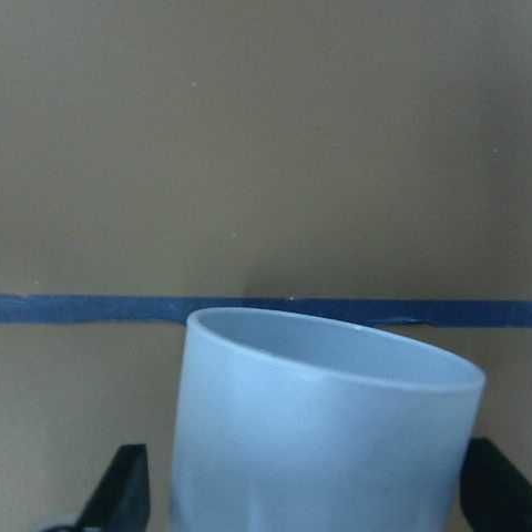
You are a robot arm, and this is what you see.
> What is the fingertip distance to the cup? Roughly is fine. Tell me briefly.
52 mm from the fingertips.
